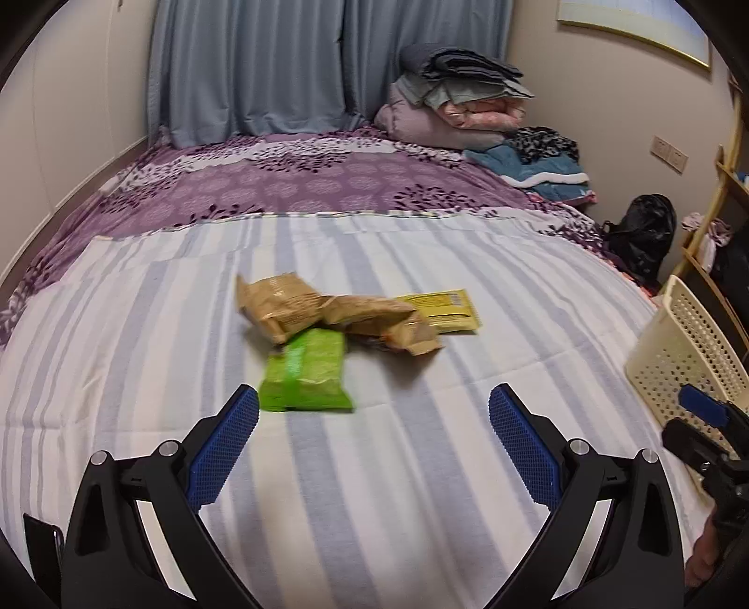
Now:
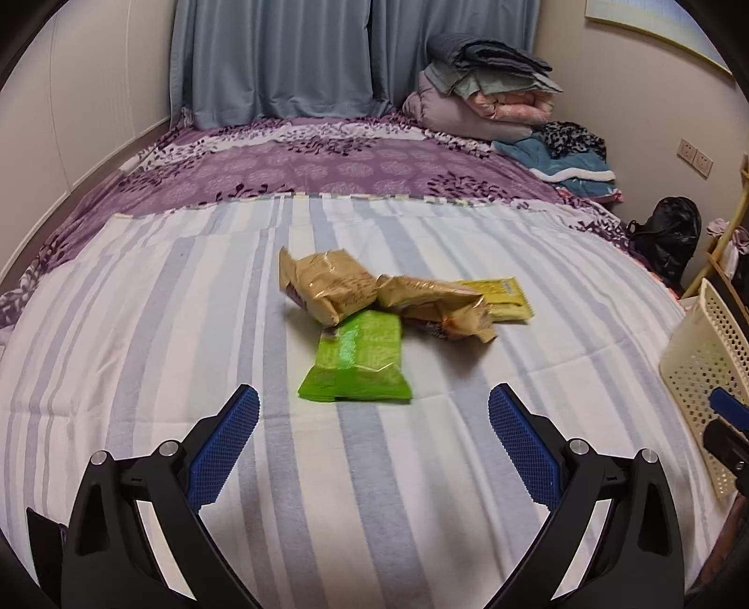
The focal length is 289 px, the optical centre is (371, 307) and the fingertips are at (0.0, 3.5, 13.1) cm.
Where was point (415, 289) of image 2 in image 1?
[354, 307]
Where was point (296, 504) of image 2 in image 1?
[251, 502]
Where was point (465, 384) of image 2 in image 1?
[407, 395]
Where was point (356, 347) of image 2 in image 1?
[301, 362]
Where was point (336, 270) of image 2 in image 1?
[283, 293]
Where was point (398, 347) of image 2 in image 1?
[339, 362]
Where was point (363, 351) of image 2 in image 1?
[307, 366]
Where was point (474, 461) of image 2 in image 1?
[414, 466]
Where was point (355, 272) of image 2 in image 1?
[300, 294]
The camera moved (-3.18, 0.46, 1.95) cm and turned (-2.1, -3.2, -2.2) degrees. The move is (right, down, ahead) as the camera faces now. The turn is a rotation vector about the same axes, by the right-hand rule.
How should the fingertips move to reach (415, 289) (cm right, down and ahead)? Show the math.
Match in image 1: (354, 307)
Lens distortion: small
With the camera's turn undone = (354, 307) rotated by (2.1, 3.2, 2.2) degrees = (370, 296)
Shift in x = 370 - 415 = -45 px
Pixels from centre = 370 - 371 = -1 px
Depth = (focal length * move right - pixels from centre * move ahead) / shift = (289 * (-3.18) - (-1) * 1.95) / (-45) = (-919.02 - (-1.95)) / (-45) = -917.07 / (-45) = 20.4 cm
Right of the camera = (x - centre x) * depth / focal length = (415 - 371) * 20.4 / 289 = 3.1 cm
Down from the camera = (y - centre y) * depth / focal length = (289 - 307) * 20.4 / 289 = -1.3 cm
Offset = (right, down, depth) - fingertips = (3.1, -1.3, 20.4) - (0.0, 3.5, 13.1) = (3.1, -4.8, 7.3) cm
If I closed now, would that point be between the fingertips? no
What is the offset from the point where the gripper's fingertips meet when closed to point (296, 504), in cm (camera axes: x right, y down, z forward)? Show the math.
Match in image 1: (251, 502)
Lens distortion: too large to triangulate
Depth: about 13.7 cm
Right of the camera: about -4.5 cm
Down from the camera: about 11.6 cm
Offset = (right, down, depth) - fingertips = (-4.5, 11.6, 13.7) - (0.0, 3.5, 13.1) = (-4.5, 8.1, 0.6) cm
If I closed now, would that point be between the fingertips? no
